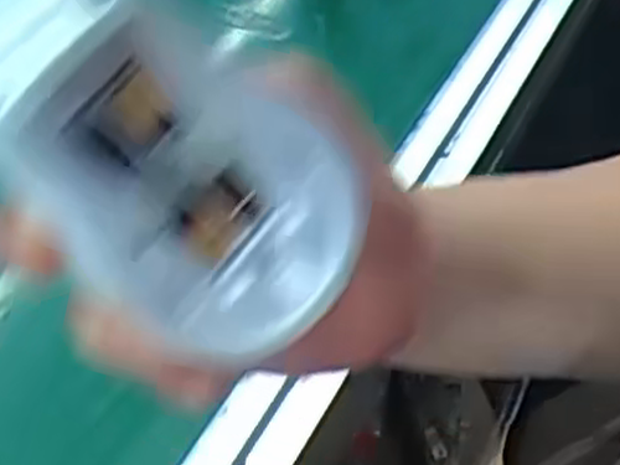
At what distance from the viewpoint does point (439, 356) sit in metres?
0.34

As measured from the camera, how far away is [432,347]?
33.5 centimetres

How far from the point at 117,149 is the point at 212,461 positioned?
200 mm

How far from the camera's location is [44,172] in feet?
0.67

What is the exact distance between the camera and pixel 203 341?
0.23 metres

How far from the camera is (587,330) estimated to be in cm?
34.9

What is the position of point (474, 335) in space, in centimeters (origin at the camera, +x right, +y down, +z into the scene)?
(5.9, 3.7, 33.5)

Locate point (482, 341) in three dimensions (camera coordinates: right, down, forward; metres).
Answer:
(0.062, 0.039, 0.338)

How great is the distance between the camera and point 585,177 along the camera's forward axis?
39.2 cm

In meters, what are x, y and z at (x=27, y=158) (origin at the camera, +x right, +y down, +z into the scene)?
(-0.058, -0.016, 0.204)

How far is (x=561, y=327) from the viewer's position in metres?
0.34

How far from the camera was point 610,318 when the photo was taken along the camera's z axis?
34.9 cm

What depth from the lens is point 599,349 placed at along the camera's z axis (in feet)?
1.17
